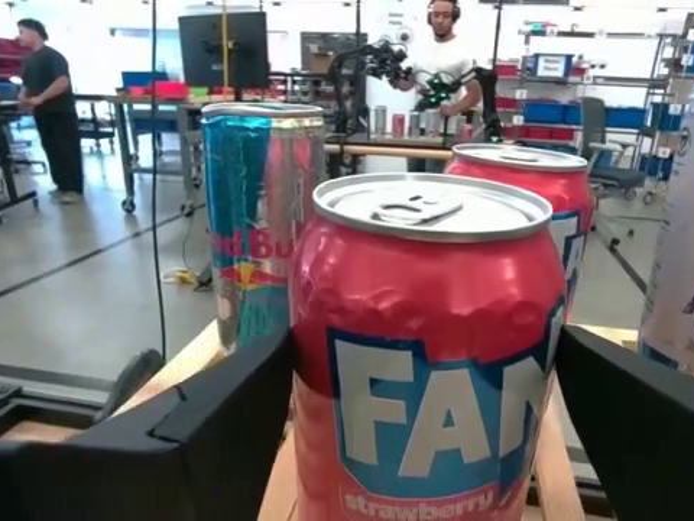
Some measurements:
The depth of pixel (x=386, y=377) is 8.3 cm.
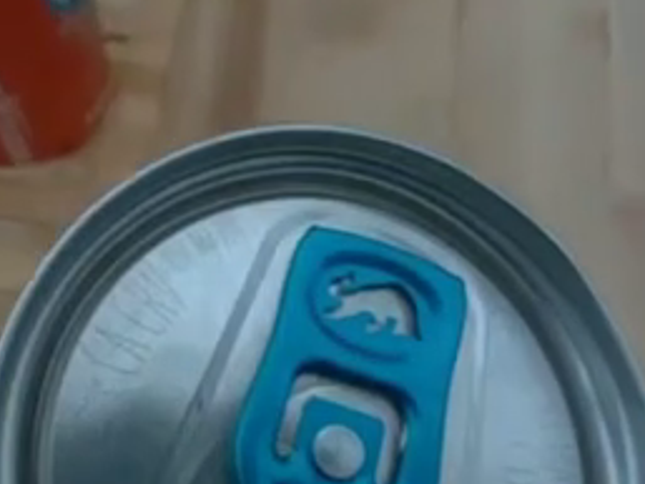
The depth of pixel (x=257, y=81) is 50.2 cm.
